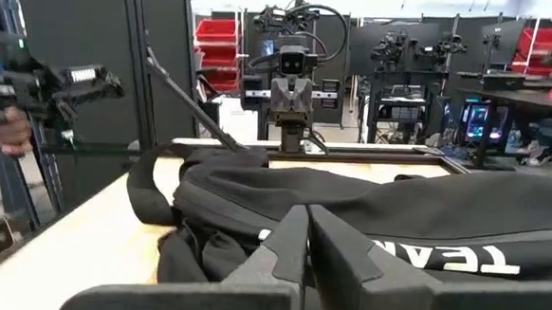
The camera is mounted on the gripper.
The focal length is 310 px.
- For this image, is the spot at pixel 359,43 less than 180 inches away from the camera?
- yes
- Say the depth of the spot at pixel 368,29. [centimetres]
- about 292.7 centimetres
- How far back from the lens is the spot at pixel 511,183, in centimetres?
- about 34.2 centimetres
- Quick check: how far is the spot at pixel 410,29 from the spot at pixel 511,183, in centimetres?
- about 298.8 centimetres
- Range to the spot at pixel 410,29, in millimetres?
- about 2888 millimetres
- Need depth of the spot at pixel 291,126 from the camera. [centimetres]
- about 72.2 centimetres
